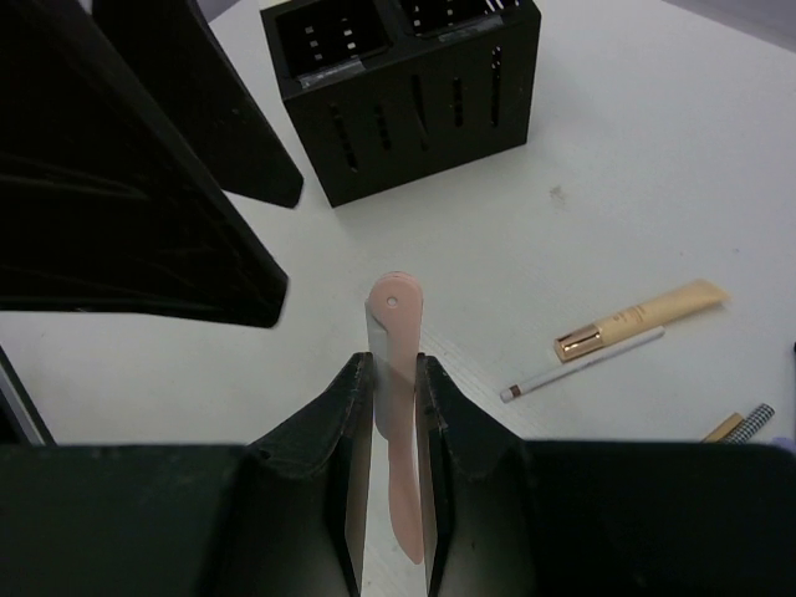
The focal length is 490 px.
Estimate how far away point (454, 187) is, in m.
0.437
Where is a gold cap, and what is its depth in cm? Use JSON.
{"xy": [585, 341], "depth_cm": 34.6}
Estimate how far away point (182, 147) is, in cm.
8.9
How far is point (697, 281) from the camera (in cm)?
36.3
